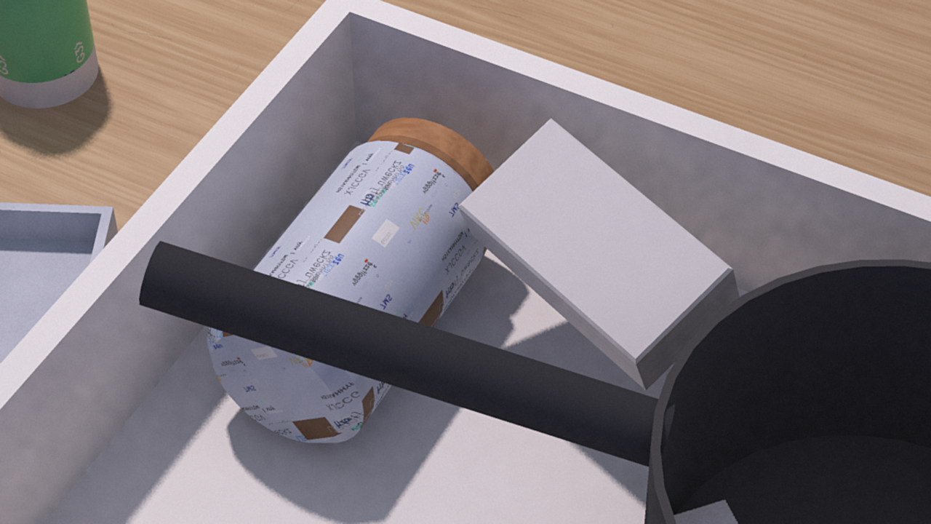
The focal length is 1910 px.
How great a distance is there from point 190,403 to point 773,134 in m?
0.280

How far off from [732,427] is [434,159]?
14.9 centimetres

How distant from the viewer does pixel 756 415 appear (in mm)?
686

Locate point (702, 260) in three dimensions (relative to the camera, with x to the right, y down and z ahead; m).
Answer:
(0.083, 0.000, 0.668)

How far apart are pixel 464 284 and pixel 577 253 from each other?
0.093 m

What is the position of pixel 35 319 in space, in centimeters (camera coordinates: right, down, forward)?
(-16.9, 2.2, 75.0)

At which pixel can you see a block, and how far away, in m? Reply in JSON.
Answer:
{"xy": [599, 252], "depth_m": 0.678}

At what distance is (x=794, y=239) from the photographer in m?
0.729

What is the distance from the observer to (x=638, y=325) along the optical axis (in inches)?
26.08

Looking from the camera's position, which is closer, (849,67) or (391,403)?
(391,403)

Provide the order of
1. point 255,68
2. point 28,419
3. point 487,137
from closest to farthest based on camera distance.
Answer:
point 28,419, point 487,137, point 255,68

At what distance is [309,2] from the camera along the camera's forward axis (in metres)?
0.883

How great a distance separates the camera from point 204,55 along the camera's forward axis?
0.858 m

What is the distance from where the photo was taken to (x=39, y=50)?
31.90 inches

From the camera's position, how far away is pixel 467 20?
87.5 cm

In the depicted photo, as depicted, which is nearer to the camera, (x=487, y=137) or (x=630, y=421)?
(x=630, y=421)

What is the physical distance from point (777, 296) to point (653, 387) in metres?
0.101

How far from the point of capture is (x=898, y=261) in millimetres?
644
